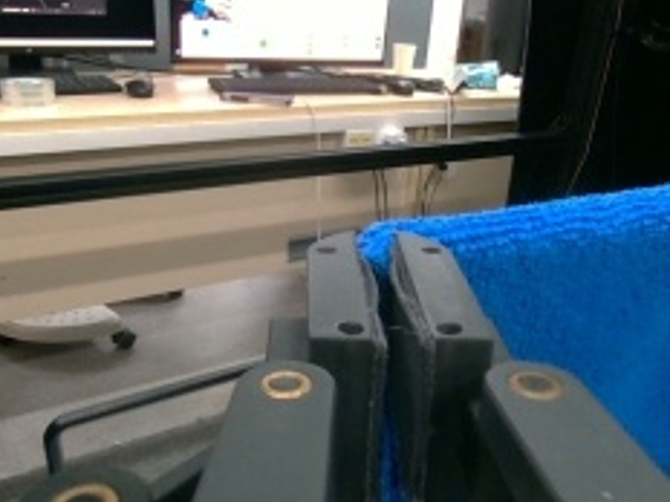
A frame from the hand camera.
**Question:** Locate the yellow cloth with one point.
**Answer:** This image doesn't seem to have a yellow cloth in it.

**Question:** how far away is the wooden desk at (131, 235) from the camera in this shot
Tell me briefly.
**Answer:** Maybe 1.339 m.

